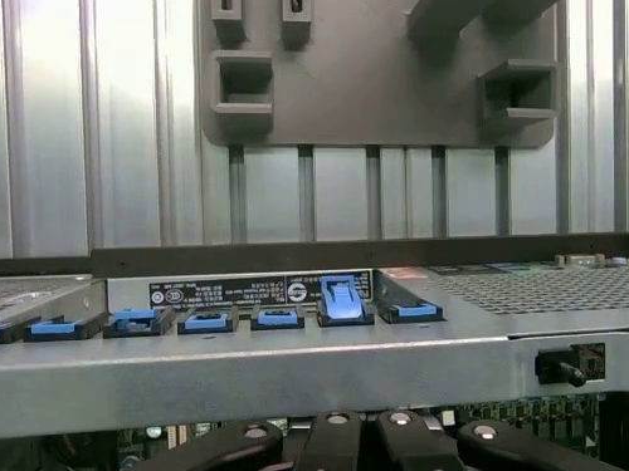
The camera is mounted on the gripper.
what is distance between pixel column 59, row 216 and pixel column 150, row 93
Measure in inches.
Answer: About 3 in
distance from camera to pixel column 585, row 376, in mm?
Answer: About 128 mm
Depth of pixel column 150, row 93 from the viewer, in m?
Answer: About 0.28 m
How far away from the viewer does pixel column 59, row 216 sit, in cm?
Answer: About 28 cm
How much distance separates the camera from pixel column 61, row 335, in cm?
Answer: About 14 cm
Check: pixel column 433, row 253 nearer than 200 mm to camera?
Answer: Nope
